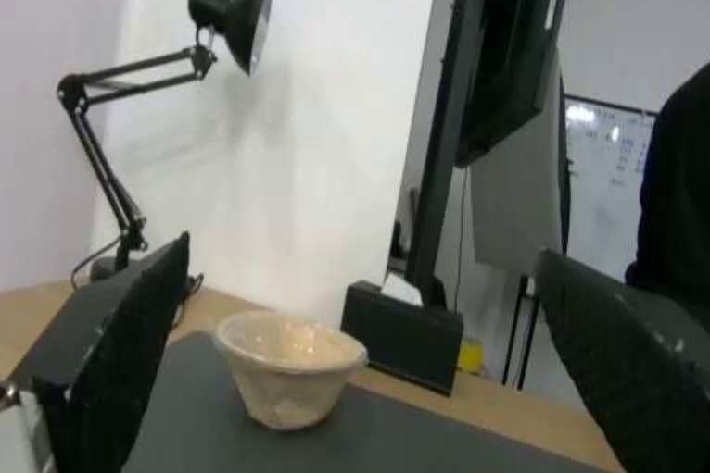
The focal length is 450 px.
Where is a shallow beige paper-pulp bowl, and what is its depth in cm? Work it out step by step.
Pixel: (290, 379)
Edges: (212, 333), (339, 397)
Apparent size = sqrt((339 - 212)^2 + (397 - 333)^2) = 142 px
Actual size: about 14.7 cm
Distance from the camera = focal length * actual size / apparent size = 450 * 14.7 / 142 = 46.6 cm
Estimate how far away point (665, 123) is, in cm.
129.0
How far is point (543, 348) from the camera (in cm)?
282.6
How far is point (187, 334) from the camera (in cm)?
68.6
